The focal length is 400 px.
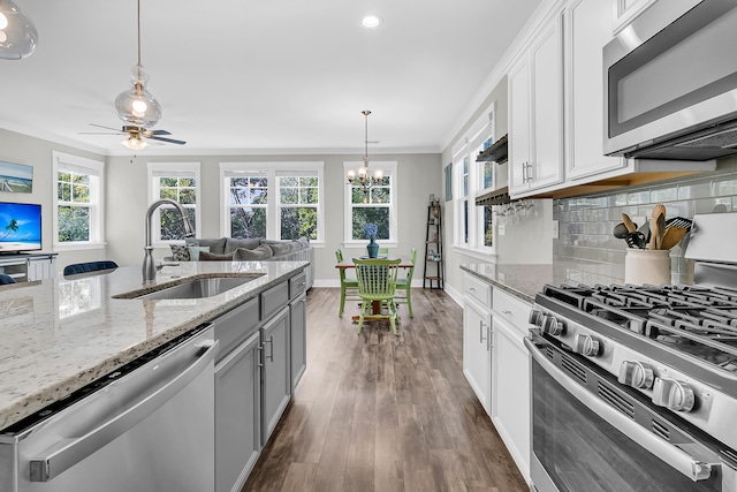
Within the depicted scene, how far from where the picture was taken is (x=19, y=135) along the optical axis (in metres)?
6.12

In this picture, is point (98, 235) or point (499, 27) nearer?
point (499, 27)

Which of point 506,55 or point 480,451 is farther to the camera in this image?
point 506,55

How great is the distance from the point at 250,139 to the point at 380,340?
184 inches

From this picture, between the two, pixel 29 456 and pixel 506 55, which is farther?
pixel 506 55

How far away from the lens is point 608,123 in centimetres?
144

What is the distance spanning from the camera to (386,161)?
25.5 ft

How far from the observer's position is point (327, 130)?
638cm

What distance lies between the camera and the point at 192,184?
8.05 meters

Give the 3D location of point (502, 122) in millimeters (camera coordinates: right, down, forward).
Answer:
(1322, -1214, 3982)

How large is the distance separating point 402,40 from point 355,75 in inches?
33.3

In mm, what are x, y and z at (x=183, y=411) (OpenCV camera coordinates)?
(-490, 440, 1072)

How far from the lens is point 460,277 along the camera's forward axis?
19.8ft

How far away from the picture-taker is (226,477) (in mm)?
1443

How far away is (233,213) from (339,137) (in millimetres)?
2764

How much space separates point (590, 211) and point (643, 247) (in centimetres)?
66

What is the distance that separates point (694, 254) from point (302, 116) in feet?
16.5

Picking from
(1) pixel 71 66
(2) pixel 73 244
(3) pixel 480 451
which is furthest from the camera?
(2) pixel 73 244

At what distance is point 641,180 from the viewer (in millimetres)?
1728

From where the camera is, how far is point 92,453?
705 millimetres

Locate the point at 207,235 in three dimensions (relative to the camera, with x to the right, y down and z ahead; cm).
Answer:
(-318, -21, 800)

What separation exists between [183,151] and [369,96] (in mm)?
4728

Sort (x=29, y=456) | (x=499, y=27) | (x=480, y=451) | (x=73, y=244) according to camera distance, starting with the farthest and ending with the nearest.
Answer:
(x=73, y=244)
(x=499, y=27)
(x=480, y=451)
(x=29, y=456)
